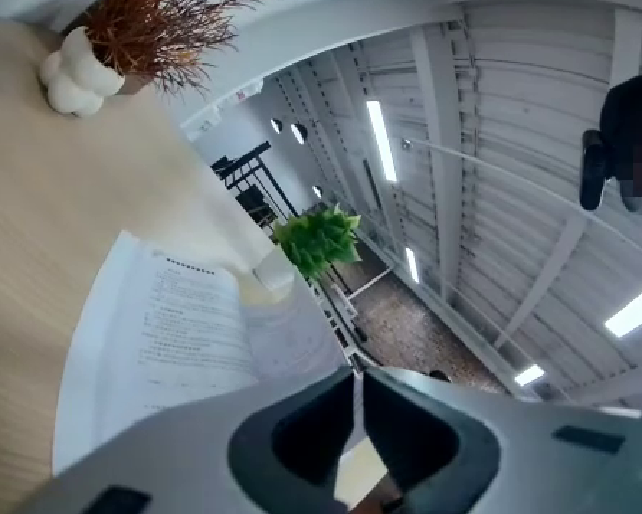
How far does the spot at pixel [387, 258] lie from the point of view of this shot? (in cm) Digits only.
480.3
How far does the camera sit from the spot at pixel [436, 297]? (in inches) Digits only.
164.0
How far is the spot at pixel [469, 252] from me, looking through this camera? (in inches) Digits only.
118.0
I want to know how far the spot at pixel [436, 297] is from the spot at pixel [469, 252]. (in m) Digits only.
1.510
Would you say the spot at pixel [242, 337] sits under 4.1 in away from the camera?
Nope
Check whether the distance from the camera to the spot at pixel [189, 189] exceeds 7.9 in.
Yep
